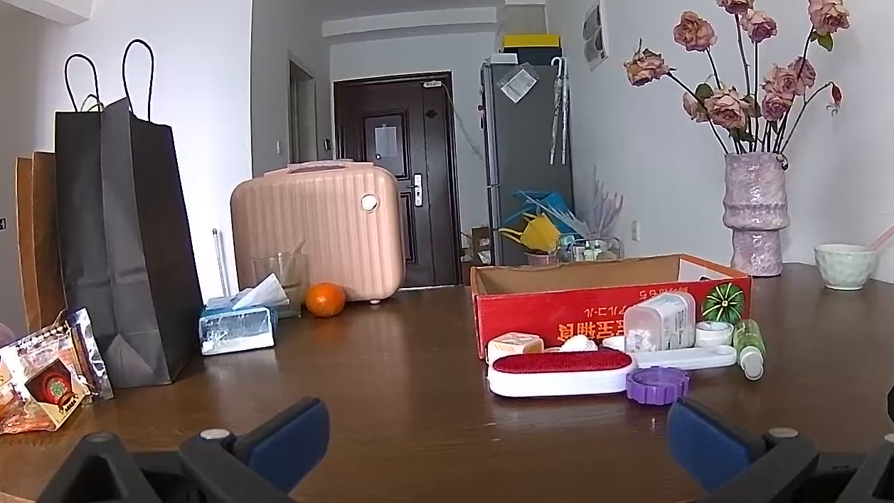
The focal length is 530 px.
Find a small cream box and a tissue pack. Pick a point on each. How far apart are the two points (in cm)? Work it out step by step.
Small cream box: pixel (515, 346), depth ≈ 51.3 cm
Tissue pack: pixel (237, 326), depth ≈ 62.6 cm
Difference in the image plane ≈ 35.4 cm
Depth difference = 62.6 - 51.3 = 11.3 cm
Total distance = √(difference in the image plane² + depth difference²) = √(35.4² + 11.3²) = 37.2 cm
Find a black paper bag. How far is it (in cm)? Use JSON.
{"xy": [124, 237], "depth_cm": 47.4}
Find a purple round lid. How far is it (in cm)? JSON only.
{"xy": [657, 385], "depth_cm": 40.9}
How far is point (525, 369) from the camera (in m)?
0.451
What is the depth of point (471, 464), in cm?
34.0
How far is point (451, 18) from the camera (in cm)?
456.1
